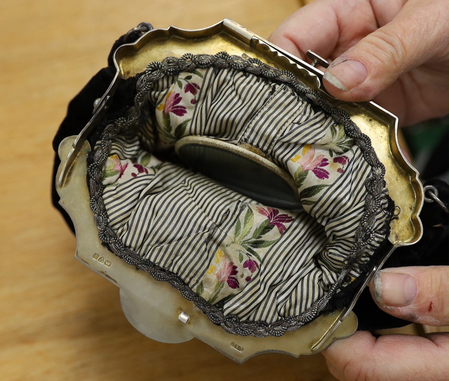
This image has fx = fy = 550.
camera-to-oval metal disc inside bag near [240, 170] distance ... 20.0 cm
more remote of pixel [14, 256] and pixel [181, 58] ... Pixel [14, 256]
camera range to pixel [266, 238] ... 18.4 cm
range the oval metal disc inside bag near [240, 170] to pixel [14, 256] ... 12.2 cm
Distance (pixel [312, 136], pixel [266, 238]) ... 3.7 cm
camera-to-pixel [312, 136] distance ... 17.9 cm
